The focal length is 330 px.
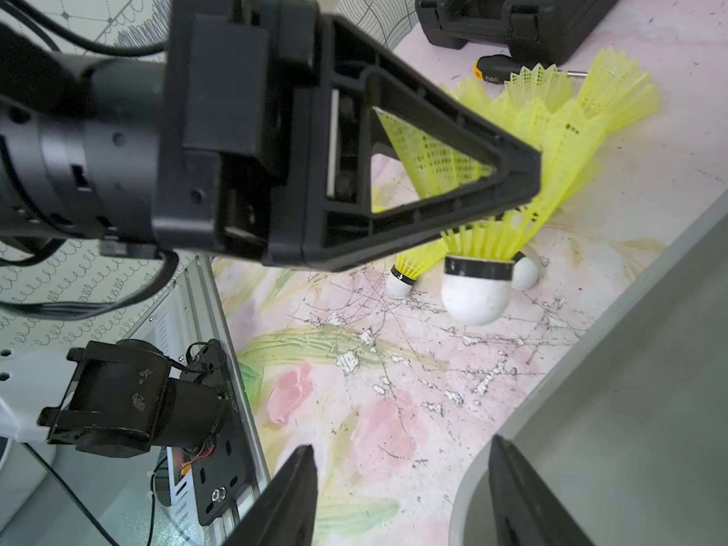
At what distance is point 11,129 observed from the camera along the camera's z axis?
0.099m

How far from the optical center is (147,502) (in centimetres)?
41.9

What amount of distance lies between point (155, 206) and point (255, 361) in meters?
0.374

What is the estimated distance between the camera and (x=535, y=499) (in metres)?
0.066

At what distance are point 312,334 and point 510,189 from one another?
12.18 inches

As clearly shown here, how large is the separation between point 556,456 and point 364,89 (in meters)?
0.229

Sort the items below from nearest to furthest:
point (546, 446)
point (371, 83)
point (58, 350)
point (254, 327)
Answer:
point (371, 83) < point (546, 446) < point (58, 350) < point (254, 327)

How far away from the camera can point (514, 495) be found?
73mm

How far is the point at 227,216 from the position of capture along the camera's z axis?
77mm

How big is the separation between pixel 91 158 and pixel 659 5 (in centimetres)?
46.8

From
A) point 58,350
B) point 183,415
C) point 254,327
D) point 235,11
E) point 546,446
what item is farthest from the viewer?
point 254,327

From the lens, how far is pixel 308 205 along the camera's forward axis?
0.292ft

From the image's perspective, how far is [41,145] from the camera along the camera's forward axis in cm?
9.9

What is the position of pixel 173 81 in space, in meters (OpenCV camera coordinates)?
(-0.040, -0.038, 0.076)

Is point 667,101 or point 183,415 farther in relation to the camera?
point 183,415

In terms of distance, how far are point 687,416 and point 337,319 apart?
0.295 m

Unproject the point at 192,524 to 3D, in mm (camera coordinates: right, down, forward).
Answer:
(-174, 242, 361)

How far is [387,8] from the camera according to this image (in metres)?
0.553

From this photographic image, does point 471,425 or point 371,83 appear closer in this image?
point 371,83

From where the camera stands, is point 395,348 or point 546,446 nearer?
point 546,446

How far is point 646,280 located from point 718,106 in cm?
18.9

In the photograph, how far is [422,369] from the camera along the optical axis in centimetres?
28.7

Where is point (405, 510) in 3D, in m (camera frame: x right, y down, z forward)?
(0.033, 0.168, 0.248)
